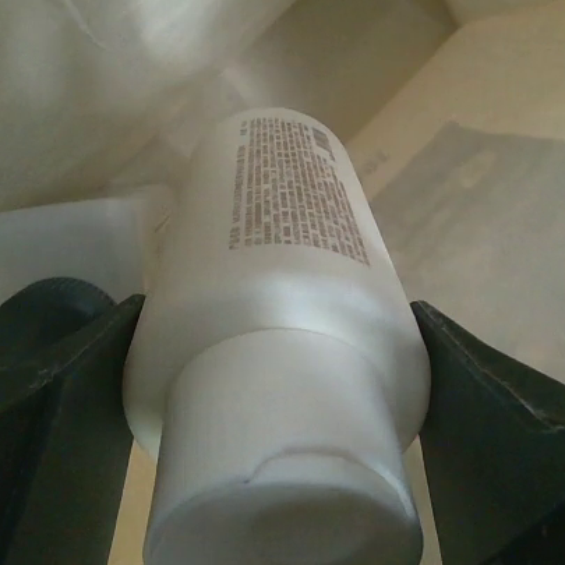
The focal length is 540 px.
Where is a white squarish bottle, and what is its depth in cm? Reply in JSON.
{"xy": [279, 367], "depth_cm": 9.5}
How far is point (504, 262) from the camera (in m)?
0.183
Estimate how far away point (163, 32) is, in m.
0.168
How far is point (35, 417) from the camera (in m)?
0.081
